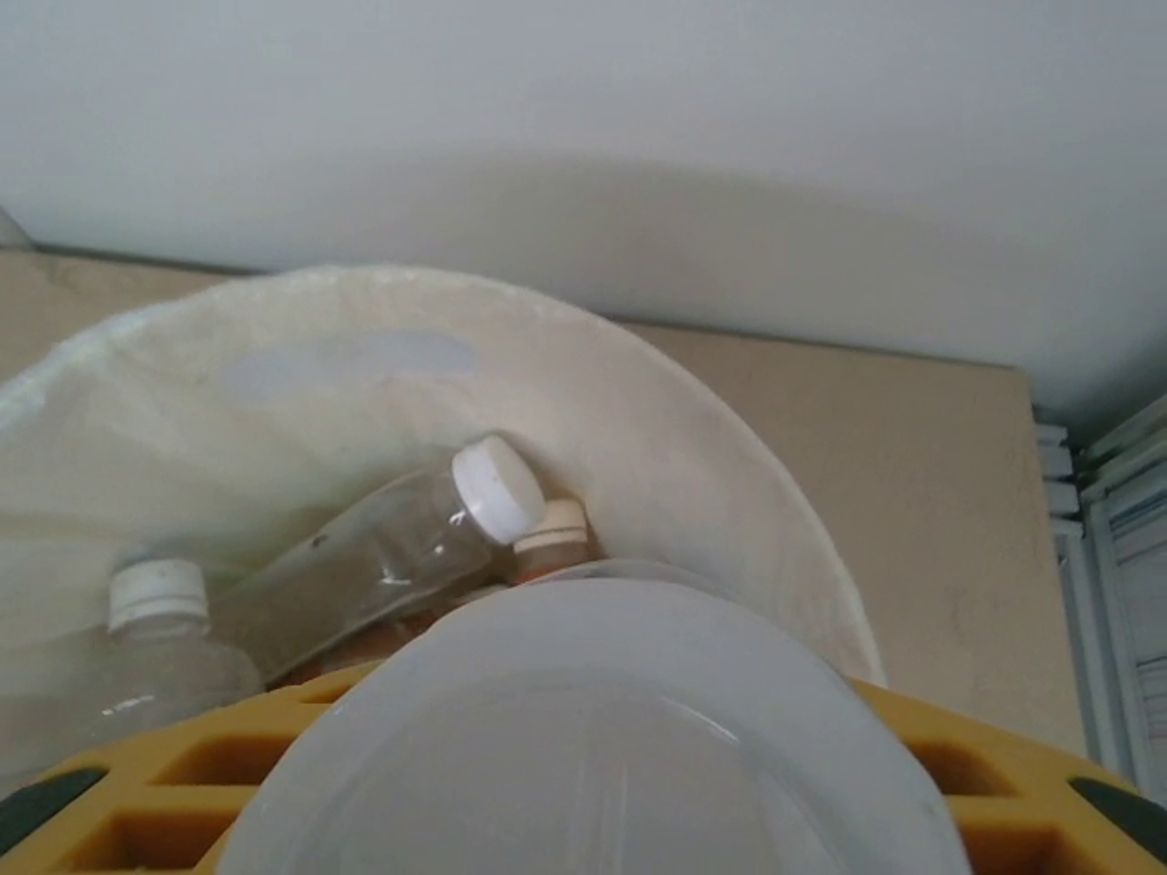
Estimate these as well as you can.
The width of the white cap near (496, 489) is one inch.
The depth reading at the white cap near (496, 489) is ten inches.
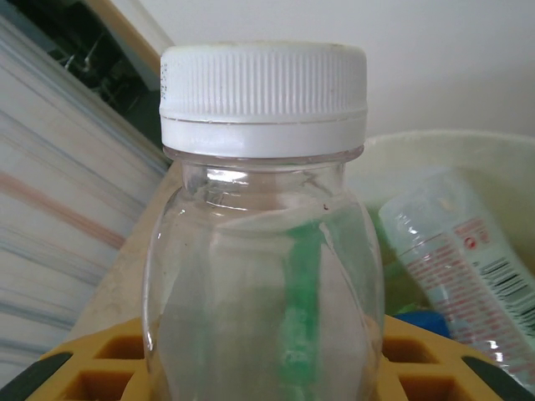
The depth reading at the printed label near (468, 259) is six inches.
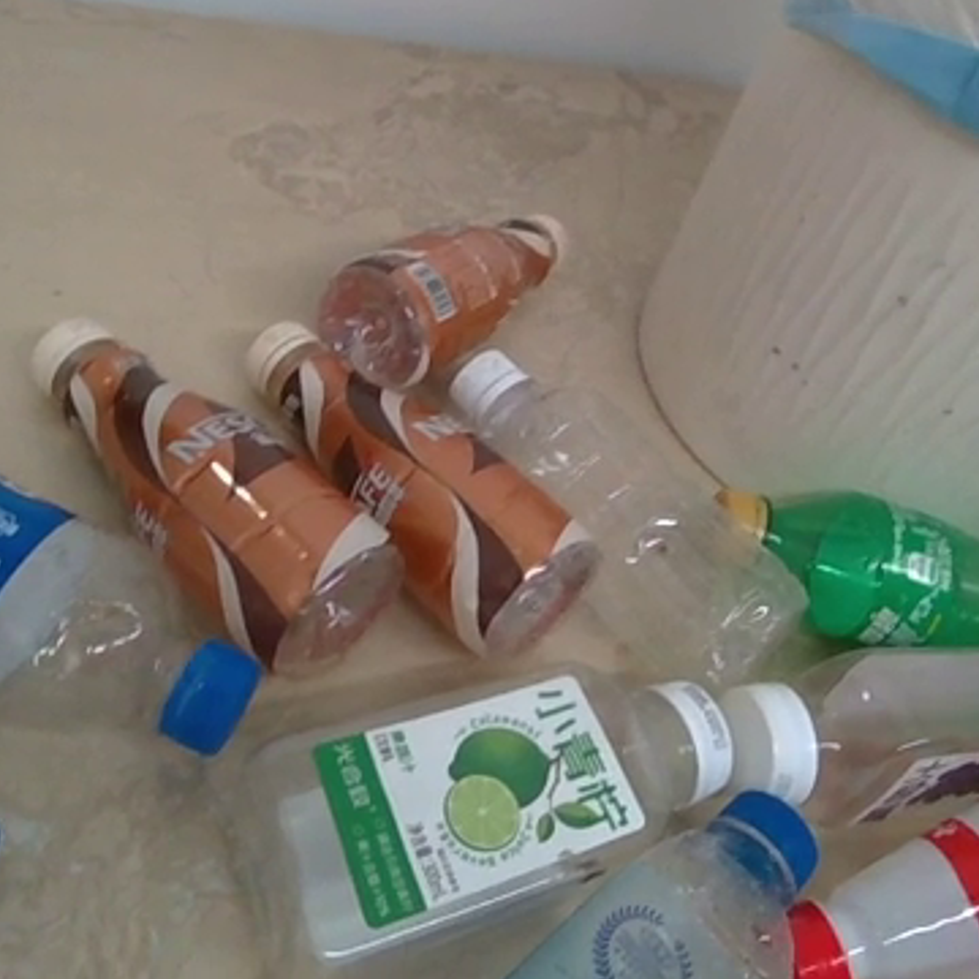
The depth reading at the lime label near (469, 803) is twelve inches.
